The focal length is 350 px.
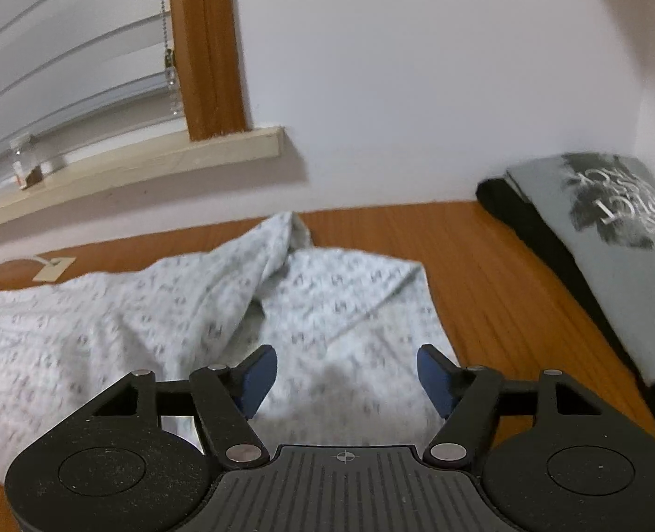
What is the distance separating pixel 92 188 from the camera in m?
0.36

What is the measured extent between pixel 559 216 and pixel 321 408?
0.30m

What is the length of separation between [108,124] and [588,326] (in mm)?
654

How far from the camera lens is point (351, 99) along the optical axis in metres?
0.37

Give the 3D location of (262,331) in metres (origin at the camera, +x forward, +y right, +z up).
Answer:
(0.256, -0.049, -0.049)

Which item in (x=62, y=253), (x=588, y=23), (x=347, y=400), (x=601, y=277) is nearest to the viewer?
(x=347, y=400)

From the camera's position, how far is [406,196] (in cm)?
43.5

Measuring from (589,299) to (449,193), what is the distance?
0.783 feet

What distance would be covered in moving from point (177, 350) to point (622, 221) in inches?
16.65

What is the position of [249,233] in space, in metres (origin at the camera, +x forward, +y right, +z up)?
(0.357, -0.081, 0.034)

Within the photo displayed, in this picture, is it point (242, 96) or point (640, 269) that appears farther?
point (242, 96)

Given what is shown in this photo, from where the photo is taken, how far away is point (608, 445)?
0.04 metres

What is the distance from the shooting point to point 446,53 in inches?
13.23

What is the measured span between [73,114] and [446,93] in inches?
20.86

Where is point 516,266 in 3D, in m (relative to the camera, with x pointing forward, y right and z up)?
(0.312, 0.187, 0.000)

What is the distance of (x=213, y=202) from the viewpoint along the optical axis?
42.7cm

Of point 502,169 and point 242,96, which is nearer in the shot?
point 242,96

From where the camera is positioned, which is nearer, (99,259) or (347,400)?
(347,400)

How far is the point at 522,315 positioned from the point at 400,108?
26.6cm

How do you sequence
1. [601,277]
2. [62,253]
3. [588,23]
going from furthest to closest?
1. [62,253]
2. [588,23]
3. [601,277]

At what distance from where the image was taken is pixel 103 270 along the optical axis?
0.37m

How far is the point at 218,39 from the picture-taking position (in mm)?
307

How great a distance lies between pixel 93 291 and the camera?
31.3cm
